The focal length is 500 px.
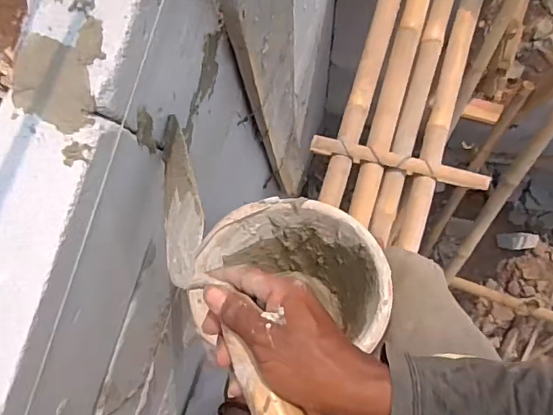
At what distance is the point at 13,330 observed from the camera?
32.4cm

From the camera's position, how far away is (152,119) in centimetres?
42.5

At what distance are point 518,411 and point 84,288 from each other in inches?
12.51

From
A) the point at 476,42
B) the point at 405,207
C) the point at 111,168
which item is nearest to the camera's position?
the point at 111,168

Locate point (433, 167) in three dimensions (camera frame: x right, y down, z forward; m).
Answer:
(0.416, -0.106, 1.315)

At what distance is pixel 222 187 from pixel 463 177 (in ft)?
2.088

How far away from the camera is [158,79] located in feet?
1.359

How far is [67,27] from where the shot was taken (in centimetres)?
33.7

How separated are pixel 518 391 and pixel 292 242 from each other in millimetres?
463

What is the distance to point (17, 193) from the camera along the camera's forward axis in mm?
330

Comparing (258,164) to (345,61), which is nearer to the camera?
(258,164)

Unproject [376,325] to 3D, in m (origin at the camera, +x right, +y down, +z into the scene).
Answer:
(0.122, 0.144, 0.607)

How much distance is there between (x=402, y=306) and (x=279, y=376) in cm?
34.8

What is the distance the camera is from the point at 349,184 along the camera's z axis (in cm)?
134.7

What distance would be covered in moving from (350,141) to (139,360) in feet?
2.851

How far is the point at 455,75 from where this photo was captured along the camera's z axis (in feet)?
4.413

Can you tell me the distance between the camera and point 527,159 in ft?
6.024

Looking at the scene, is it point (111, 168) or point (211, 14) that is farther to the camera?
point (211, 14)

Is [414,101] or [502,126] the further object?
[502,126]

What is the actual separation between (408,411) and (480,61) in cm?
149.4

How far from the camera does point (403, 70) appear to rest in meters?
1.351

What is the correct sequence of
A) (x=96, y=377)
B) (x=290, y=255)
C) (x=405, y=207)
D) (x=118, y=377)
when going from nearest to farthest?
(x=96, y=377) → (x=118, y=377) → (x=290, y=255) → (x=405, y=207)

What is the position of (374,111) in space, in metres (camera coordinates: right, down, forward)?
(0.268, -0.263, 1.359)
